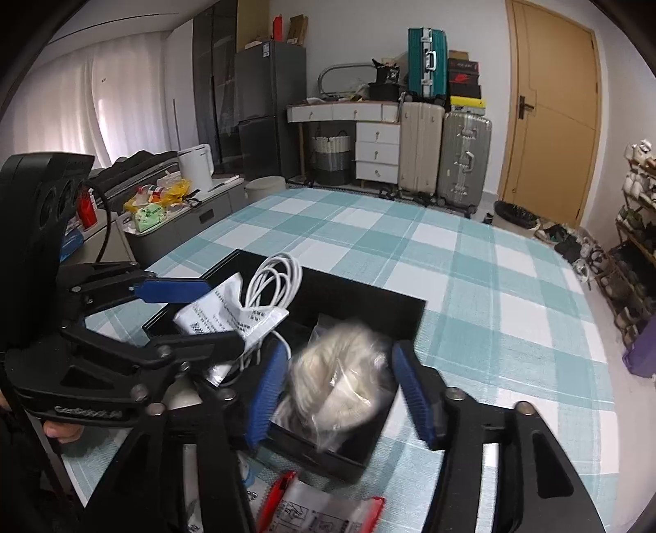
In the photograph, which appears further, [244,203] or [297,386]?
[244,203]

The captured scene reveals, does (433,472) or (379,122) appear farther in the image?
(379,122)

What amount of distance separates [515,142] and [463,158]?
2.341ft

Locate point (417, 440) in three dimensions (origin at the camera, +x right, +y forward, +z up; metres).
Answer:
(0.056, 0.154, -0.115)

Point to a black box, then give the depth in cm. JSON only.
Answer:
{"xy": [410, 312], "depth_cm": 17.1}

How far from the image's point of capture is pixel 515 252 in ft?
1.211

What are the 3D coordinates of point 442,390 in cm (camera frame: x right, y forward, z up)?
(3.6, 7.8, -3.7)

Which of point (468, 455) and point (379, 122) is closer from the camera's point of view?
point (468, 455)

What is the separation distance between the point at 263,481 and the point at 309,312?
0.478 feet

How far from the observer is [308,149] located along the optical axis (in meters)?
2.099

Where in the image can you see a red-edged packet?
(320, 513)

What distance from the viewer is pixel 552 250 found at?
384 mm

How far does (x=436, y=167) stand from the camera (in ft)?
5.111

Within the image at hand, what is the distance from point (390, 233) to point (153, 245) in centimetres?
81.6

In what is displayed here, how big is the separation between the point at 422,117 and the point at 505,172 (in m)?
0.927

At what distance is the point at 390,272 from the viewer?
317mm

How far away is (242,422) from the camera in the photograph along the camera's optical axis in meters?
0.066

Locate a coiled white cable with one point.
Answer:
(275,283)

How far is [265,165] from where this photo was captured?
213.7cm

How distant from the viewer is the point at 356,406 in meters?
0.124

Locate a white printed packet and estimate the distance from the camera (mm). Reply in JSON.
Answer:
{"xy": [230, 316], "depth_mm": 162}
